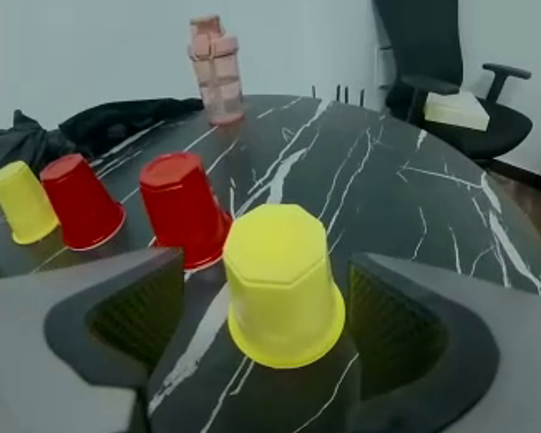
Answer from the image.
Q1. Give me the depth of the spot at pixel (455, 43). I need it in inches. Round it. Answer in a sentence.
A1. From the viewpoint of this photo, the spot at pixel (455, 43) is 33in away.

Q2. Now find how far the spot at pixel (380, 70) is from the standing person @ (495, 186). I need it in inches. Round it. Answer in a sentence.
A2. No standing person in view, so I can't say.

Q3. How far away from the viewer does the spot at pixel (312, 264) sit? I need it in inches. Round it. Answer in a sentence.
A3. Measured from the camera, the spot at pixel (312, 264) is 4in away.

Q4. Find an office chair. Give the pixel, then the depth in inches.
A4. (435, 43), 33in

